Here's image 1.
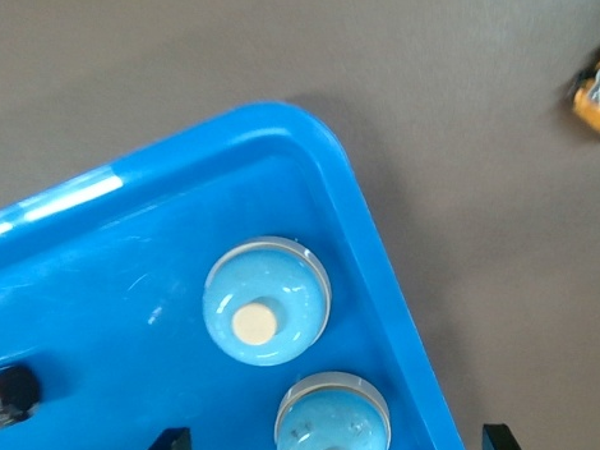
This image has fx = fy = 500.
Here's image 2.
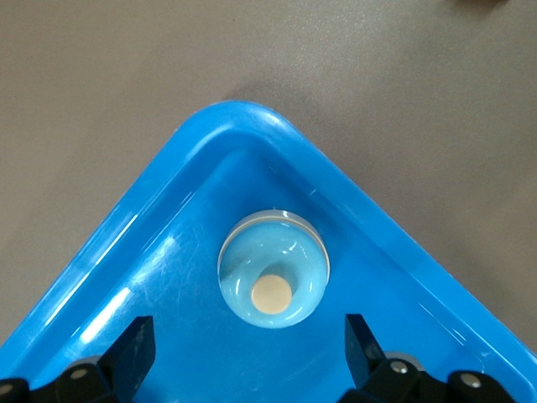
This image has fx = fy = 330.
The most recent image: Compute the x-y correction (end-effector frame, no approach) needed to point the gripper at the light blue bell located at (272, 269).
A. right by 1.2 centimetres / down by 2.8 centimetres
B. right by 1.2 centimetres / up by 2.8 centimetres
B.
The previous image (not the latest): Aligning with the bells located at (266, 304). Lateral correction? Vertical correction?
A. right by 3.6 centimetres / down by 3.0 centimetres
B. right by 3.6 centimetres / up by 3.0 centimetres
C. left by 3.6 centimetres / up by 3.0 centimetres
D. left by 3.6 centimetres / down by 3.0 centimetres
C.
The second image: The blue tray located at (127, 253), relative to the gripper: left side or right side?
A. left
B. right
A.
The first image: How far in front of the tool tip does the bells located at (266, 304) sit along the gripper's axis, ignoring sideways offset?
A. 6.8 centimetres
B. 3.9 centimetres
A.
